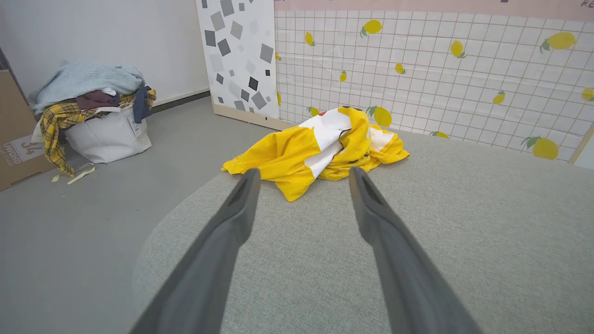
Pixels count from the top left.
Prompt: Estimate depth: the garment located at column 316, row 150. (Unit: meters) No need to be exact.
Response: Roughly 0.32 m.

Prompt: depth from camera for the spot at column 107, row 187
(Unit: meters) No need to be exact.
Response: Roughly 0.92 m.

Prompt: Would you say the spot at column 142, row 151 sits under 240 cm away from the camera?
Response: Yes.

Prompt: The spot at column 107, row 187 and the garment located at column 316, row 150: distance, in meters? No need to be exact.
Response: Roughly 1.02 m.

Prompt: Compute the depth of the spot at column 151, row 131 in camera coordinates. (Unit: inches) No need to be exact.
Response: Roughly 54 in.

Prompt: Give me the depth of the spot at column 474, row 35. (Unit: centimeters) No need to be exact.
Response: Roughly 74 cm.

